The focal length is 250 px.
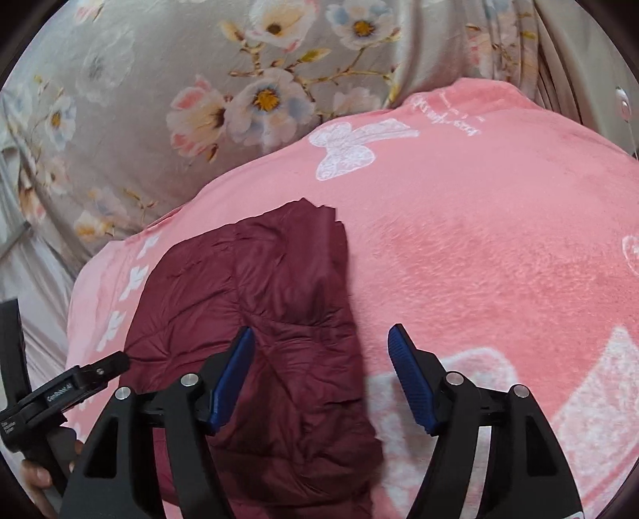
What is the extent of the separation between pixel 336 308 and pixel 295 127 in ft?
1.874

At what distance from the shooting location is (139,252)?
589 millimetres

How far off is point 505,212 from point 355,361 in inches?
7.89

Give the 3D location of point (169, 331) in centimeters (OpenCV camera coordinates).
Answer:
(-12.8, 5.4, 17.6)

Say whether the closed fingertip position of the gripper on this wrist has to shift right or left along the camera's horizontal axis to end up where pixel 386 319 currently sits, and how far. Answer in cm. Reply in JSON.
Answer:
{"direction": "right", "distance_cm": 4.7}

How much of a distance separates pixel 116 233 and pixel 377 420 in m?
0.932

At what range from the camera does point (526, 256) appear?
0.149 meters

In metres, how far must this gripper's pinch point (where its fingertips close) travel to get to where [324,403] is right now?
0.038

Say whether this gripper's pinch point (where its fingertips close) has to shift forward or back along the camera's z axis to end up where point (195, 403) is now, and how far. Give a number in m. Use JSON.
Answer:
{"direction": "back", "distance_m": 0.065}

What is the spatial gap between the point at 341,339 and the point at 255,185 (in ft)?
1.392

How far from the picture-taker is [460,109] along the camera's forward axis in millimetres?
417

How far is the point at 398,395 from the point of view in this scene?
13.2 cm

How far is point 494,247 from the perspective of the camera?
171 millimetres

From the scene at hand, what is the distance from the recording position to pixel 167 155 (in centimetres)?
50.3

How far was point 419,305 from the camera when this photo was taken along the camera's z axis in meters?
0.170

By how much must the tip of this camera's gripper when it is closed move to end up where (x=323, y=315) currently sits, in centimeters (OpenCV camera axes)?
(0.1, -0.7, 2.3)

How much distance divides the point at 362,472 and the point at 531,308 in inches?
5.88

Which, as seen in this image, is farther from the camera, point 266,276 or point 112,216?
point 112,216

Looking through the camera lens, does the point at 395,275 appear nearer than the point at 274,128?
Yes

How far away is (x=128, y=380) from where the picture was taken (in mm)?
163

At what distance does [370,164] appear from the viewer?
1.180 feet

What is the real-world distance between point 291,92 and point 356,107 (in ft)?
0.574

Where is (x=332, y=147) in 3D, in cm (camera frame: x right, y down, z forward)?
(2.3, -25.5, 48.1)

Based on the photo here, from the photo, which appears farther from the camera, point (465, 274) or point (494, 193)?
point (494, 193)

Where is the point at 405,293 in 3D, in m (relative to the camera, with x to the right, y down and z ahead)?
(0.065, 0.020, 0.183)

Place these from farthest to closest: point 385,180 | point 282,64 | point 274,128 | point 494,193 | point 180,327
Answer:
point 274,128
point 282,64
point 385,180
point 494,193
point 180,327

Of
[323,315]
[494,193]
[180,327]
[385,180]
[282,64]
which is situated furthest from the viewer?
[282,64]
